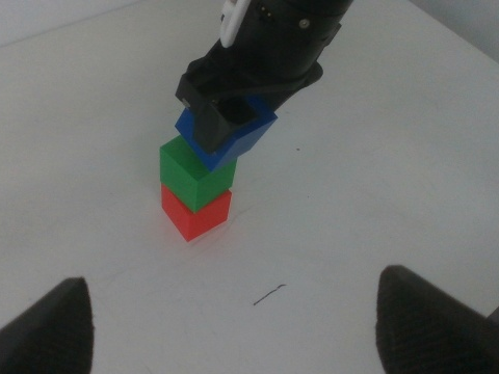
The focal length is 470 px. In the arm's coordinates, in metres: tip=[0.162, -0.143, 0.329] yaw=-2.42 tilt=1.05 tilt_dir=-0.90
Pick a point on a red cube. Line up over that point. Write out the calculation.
Red cube: pixel (204, 219)
Going straight down, the gripper lands: below the picture
Gap right in the picture ≈ -0.004 m
Gap up in the picture ≈ 0.214 m
Picture right, in the arm's axes = (cos(yaw), sin(yaw)) = (cos(-2.42), sin(-2.42)) = (-0.751, -0.661)
Picture up, in the arm's axes = (-sin(yaw), cos(yaw)) = (0.661, -0.751)
Move = gap right × picture right + gap up × picture up = -0.004 × (-0.751, -0.661) + 0.214 × (0.661, -0.751) = (0.144, -0.158) m
Goal = tip + move = (0.162, -0.143) + (0.144, -0.158) = (0.306, -0.301) m
Distance to move = √(0.144² + (-0.158)²) = 0.214 m
Lined up to begin with (within 0.02 m)? 0.214 ≥ 0.02, so no
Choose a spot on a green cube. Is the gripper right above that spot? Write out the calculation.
Green cube: pixel (193, 170)
Going straight down, the gripper lands: below the picture
Gap right in the picture ≈ -0.015 m
Gap up in the picture ≈ 0.212 m
Picture right, in the arm's axes = (cos(yaw), sin(yaw)) = (cos(-2.42), sin(-2.42)) = (-0.751, -0.661)
Picture up, in the arm's axes = (-sin(yaw), cos(yaw)) = (0.661, -0.751)
Move = gap right × picture right + gap up × picture up = -0.015 × (-0.751, -0.661) + 0.212 × (0.661, -0.751) = (0.151, -0.149) m
Goal = tip + move = (0.162, -0.143) + (0.151, -0.149) = (0.313, -0.292) m
Distance to move = √(0.151² + (-0.149)²) = 0.212 m
Lined up (within 0.02 m)? 0.212 ≥ 0.02, so no
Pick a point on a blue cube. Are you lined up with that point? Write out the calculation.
Blue cube: pixel (245, 141)
Going straight down, the gripper lands: below the picture
Gap right in the picture ≈ 0.026 m
Gap up in the picture ≈ 0.204 m
Picture right, in the arm's axes = (cos(yaw), sin(yaw)) = (cos(-2.42), sin(-2.42)) = (-0.751, -0.661)
Picture up, in the arm's axes = (-sin(yaw), cos(yaw)) = (0.661, -0.751)
Move = gap right × picture right + gap up × picture up = 0.026 × (-0.751, -0.661) + 0.204 × (0.661, -0.751) = (0.115, -0.170) m
Goal = tip + move = (0.162, -0.143) + (0.115, -0.170) = (0.277, -0.313) m
Distance to move = √(0.115² + (-0.170)²) = 0.205 m
Lined up (within 0.02 m)? 0.205 ≥ 0.02, so no
